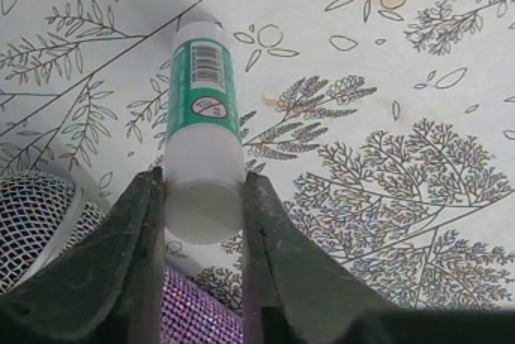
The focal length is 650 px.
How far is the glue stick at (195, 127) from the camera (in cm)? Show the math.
Actual span ≈ 1.7 cm
Edges: (168, 127), (239, 127)
Span in pixels = 239 - 168 = 71 px
Distance from the camera = focal length × actual span / span in pixels = 650 × 1.7 / 71 = 15.6 cm
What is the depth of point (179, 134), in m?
0.156
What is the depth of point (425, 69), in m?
0.215
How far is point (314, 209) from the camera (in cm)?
24.5
